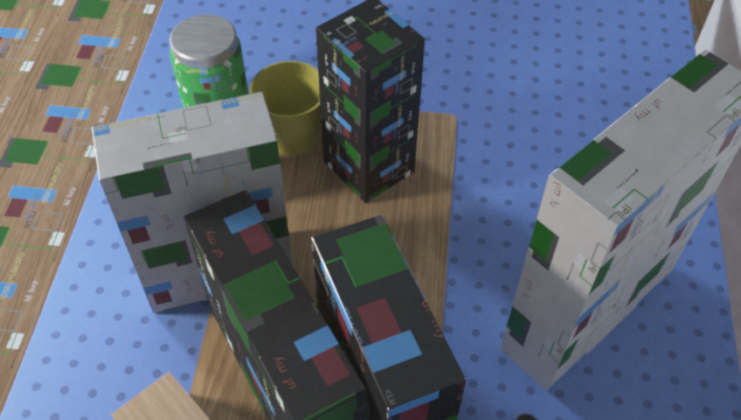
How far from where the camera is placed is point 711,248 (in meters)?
0.93

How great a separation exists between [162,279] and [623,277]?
0.43m

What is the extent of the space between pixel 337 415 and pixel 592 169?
265 millimetres

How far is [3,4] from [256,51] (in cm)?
150.5

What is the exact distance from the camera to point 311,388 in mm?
649

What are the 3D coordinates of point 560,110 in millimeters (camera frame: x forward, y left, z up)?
(1041, -229, 120)

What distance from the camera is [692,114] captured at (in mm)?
663

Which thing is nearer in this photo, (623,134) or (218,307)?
(623,134)

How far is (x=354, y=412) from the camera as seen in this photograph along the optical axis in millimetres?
671

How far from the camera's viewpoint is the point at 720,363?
0.85 metres

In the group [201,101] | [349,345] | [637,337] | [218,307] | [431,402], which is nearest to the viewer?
[431,402]

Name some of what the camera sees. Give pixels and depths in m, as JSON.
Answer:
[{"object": "box", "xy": [622, 216], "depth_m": 0.607}]

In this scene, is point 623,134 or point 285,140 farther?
point 285,140

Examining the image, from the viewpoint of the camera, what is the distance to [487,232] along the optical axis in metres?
0.94

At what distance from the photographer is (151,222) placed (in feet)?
2.48

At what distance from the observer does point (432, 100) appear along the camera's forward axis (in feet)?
3.44

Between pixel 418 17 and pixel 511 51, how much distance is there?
133mm

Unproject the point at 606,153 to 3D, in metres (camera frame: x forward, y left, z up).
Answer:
(0.640, -0.175, 0.042)
